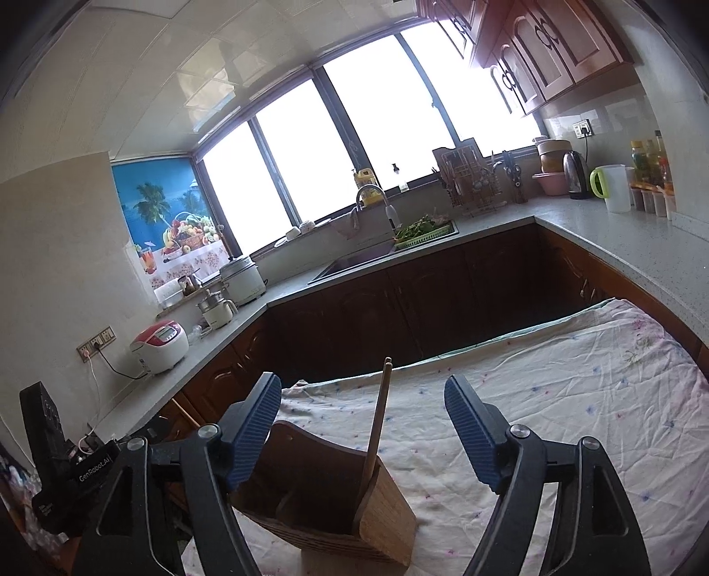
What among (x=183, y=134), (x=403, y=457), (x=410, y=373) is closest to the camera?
(x=403, y=457)

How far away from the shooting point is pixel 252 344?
1318mm

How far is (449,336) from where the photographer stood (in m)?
1.283

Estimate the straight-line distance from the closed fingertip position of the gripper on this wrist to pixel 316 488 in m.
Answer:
0.150

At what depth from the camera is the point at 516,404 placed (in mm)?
319

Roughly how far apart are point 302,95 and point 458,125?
3.819 feet

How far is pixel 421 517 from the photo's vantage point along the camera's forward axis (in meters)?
0.233

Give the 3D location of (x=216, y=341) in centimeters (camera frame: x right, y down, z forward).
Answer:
(-68.0, 17.9, 116.1)

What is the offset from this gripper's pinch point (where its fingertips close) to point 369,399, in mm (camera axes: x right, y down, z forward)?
(15, 138, 349)

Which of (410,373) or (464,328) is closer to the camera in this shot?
(410,373)

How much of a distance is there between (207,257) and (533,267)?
2.204 metres

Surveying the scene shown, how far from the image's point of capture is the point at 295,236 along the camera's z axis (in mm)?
1905

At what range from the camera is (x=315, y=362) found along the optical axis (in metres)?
1.575

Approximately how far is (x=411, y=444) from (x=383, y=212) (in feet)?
4.865

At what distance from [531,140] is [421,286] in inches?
51.90

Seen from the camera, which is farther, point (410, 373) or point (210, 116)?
point (210, 116)

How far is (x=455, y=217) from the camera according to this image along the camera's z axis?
144.6 centimetres

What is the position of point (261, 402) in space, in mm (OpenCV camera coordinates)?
(-39, 39, 98)

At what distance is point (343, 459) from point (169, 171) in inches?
97.06

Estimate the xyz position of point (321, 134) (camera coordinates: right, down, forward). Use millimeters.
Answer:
(-282, -1234, 1708)

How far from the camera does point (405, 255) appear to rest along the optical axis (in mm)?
1162

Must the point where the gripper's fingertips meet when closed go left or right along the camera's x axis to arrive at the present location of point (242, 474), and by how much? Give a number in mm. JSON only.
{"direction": "left", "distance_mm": 41}

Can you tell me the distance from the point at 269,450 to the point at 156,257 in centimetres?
188.6

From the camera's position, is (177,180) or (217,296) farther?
(177,180)

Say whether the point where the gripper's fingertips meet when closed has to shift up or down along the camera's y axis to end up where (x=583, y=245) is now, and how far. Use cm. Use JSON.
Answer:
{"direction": "up", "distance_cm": 19.8}

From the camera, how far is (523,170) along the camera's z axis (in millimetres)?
1206

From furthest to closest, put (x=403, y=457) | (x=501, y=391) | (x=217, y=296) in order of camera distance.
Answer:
(x=217, y=296), (x=501, y=391), (x=403, y=457)
